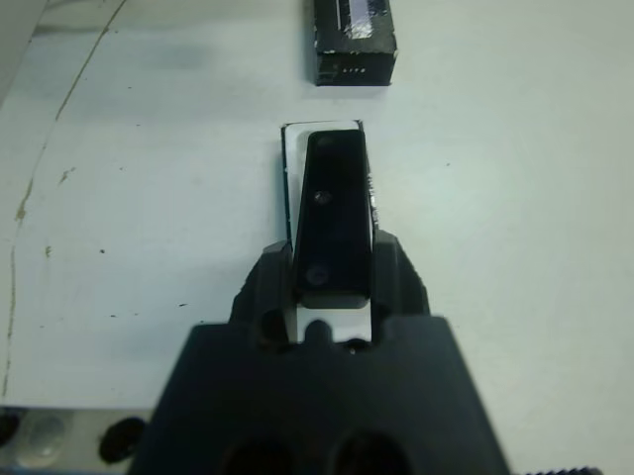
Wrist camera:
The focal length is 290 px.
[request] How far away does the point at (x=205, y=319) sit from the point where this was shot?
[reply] 16.2 cm
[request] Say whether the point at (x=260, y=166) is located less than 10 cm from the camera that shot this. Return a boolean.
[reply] False
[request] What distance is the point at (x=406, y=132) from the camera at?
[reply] 20.2 cm
